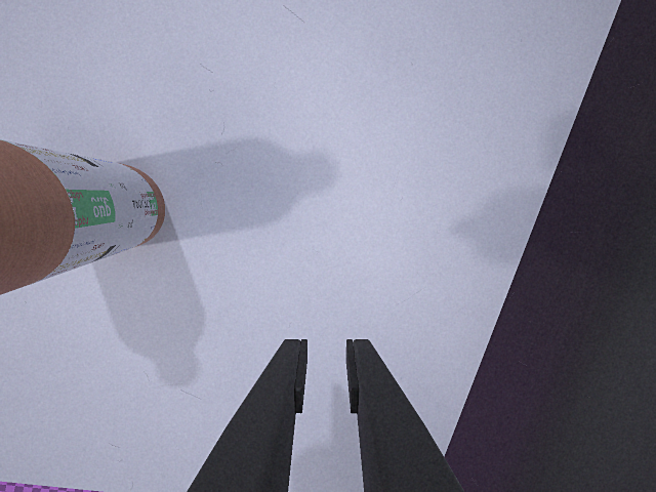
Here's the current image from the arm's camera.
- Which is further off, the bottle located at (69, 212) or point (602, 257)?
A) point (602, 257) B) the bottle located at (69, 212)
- A
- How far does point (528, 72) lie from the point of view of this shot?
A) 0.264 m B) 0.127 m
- A
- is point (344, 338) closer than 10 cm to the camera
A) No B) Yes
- A
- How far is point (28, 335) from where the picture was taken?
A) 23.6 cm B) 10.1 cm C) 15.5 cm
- A
